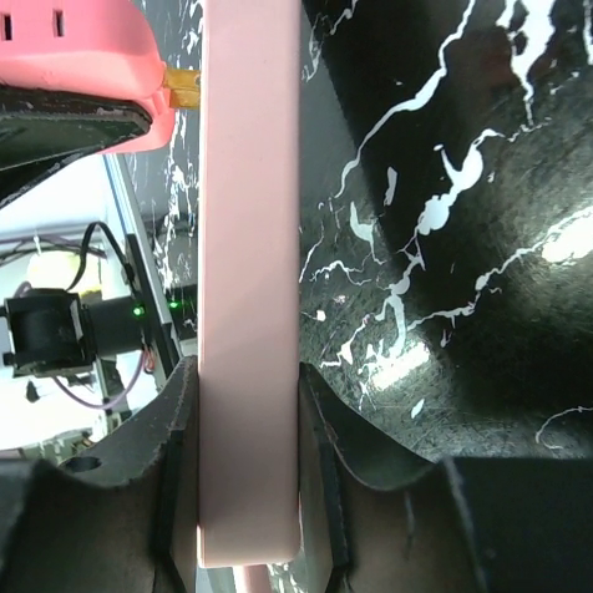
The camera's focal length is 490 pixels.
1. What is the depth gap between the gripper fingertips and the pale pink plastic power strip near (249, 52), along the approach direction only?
About 5.2 cm.
